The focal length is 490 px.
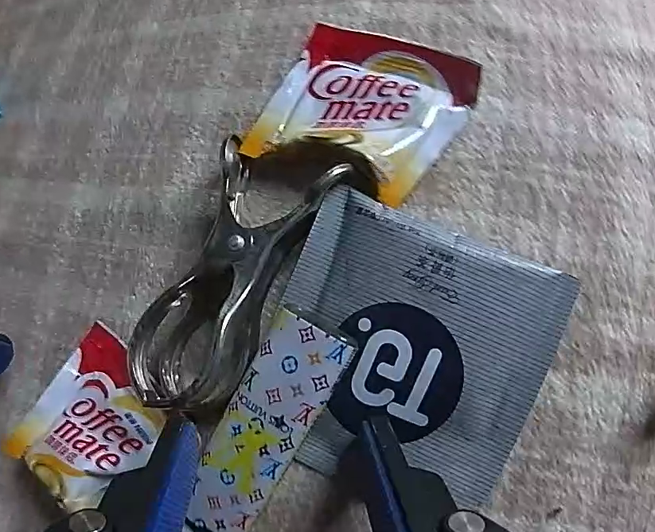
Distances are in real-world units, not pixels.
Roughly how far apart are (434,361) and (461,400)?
0.012 m

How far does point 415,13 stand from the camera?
153 mm

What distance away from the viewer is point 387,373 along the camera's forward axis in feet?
0.396

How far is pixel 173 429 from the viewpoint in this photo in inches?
4.05

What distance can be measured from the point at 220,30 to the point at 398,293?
0.124 meters

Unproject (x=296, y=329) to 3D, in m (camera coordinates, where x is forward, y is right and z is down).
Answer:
(0.127, -0.008, 0.017)

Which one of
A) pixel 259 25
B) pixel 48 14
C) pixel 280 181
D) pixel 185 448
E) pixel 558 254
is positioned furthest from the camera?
pixel 48 14

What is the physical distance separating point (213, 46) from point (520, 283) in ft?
0.447

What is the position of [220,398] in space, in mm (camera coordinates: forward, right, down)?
(132, -30, 37)

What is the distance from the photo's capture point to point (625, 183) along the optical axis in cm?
12.2

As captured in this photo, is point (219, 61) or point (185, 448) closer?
point (185, 448)

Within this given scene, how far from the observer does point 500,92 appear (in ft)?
0.454

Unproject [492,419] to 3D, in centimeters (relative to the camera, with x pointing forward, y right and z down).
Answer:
(11.4, 4.2, 3.7)

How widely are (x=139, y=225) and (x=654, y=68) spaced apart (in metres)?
0.183

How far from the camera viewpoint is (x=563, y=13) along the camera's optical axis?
0.140 metres

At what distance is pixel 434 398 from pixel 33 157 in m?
0.187

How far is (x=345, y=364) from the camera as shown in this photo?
123mm

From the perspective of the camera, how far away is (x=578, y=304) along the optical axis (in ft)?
0.388

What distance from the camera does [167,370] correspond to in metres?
0.140

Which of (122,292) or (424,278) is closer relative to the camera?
(424,278)

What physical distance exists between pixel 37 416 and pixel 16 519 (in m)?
0.051

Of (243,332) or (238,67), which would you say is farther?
(238,67)

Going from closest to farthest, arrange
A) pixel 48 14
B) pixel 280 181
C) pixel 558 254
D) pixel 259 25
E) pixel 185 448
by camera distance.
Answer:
1. pixel 185 448
2. pixel 558 254
3. pixel 280 181
4. pixel 259 25
5. pixel 48 14
